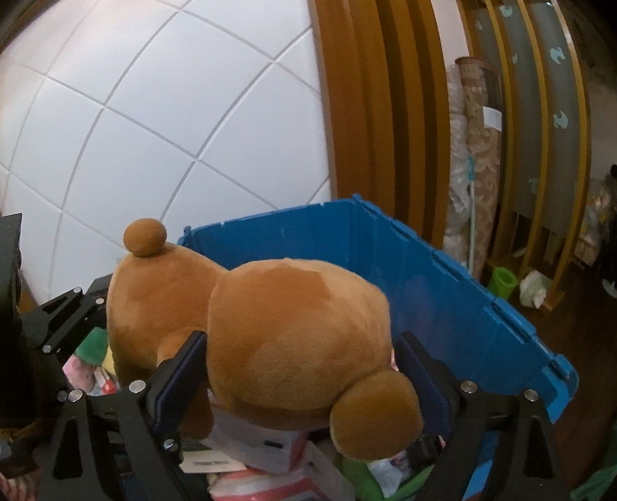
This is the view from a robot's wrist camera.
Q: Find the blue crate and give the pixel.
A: (449, 287)
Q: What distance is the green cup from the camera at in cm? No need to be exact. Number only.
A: 92
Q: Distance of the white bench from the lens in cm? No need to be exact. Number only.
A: Not in frame.
